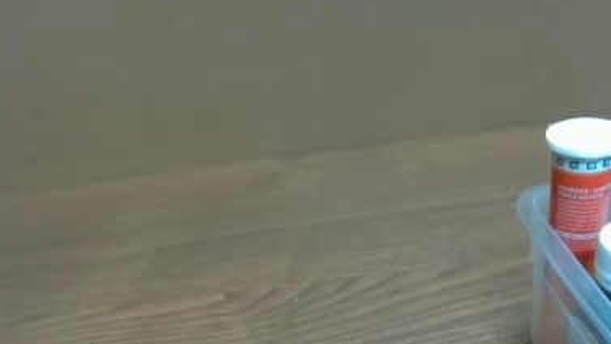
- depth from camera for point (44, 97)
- 59.8 centimeters
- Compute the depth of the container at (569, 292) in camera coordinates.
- 22.1 centimeters
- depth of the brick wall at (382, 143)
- Not visible
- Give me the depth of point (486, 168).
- 52.0 centimeters
